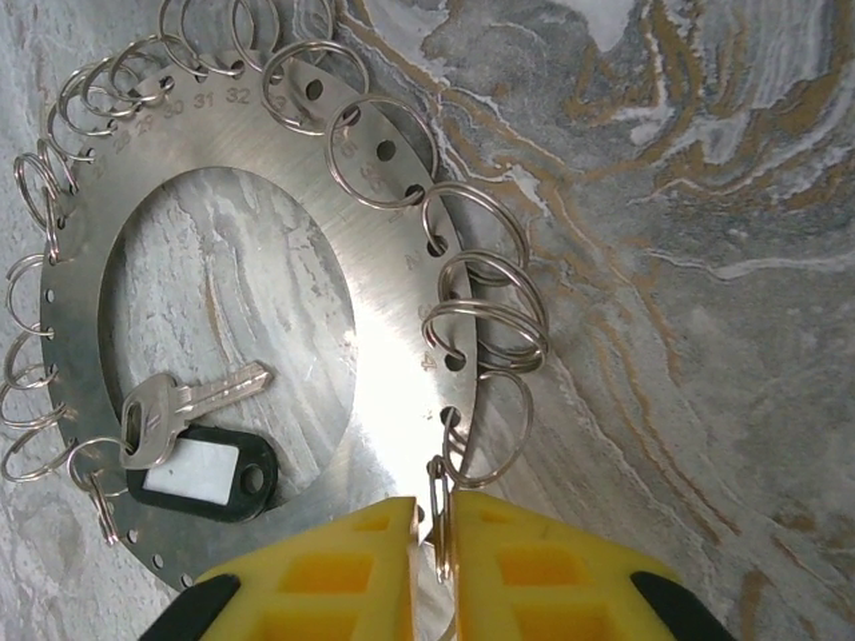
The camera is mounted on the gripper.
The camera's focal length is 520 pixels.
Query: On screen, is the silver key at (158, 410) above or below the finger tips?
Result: above
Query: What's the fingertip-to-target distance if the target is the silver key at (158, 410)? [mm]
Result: 90 mm
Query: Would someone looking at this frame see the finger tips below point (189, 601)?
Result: no
